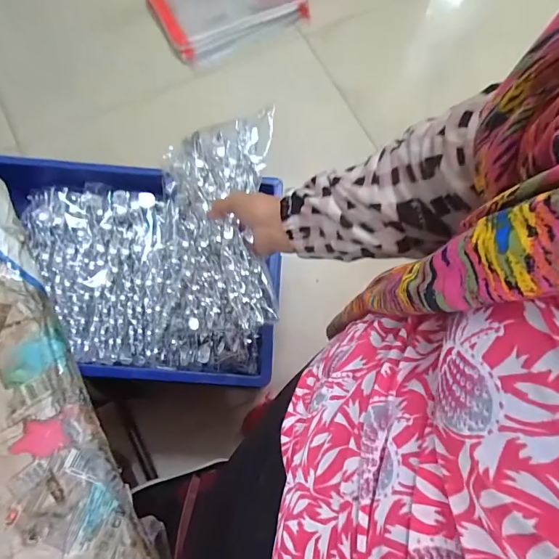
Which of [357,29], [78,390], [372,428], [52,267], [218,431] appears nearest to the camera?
[372,428]

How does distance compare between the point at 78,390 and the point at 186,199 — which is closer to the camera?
the point at 78,390

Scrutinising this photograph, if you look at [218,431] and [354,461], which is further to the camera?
[218,431]

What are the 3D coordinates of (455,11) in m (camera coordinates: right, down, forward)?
(0.551, -0.840, 1.284)

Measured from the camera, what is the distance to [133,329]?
2.273 feet

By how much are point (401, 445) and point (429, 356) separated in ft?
0.154

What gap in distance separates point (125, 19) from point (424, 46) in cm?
93.8

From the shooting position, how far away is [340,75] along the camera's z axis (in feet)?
4.198

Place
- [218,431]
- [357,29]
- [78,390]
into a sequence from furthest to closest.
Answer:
[357,29]
[218,431]
[78,390]

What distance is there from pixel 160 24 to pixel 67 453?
1269 millimetres

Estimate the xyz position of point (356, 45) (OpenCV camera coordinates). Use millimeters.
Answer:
(234, -714, 1251)

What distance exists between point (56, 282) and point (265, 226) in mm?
456

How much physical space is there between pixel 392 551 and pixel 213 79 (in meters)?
1.226

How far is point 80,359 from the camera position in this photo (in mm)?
718

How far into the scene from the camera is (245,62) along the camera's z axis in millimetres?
1125

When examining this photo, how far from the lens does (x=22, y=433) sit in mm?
229

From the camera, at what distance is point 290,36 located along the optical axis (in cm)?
117.0

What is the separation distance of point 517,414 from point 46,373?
0.774 feet

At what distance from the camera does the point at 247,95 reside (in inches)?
46.62

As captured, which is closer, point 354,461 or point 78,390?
point 354,461

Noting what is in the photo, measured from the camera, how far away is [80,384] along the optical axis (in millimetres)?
243

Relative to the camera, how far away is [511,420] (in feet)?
0.430

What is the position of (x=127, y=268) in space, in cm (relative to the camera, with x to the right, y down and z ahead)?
(-26.4, -2.0, 71.3)
